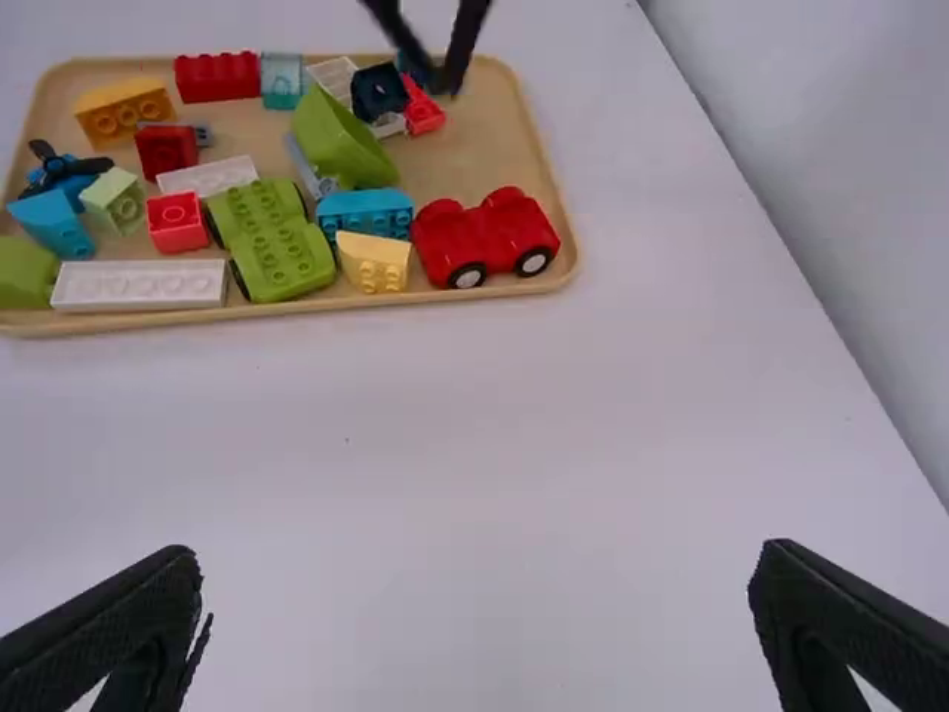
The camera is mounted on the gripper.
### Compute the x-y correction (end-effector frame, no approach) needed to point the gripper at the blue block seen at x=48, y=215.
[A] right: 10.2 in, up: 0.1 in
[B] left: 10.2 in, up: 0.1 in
B

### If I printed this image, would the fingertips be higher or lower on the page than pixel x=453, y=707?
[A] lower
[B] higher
B

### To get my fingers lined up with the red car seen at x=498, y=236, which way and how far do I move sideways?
Right: 0.5 in.

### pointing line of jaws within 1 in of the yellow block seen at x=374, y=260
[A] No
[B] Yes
A

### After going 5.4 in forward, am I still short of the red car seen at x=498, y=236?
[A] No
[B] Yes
B

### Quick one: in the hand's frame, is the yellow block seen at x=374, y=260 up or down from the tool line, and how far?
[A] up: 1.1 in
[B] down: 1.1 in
B

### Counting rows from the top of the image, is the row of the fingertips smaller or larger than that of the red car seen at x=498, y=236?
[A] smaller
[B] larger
B

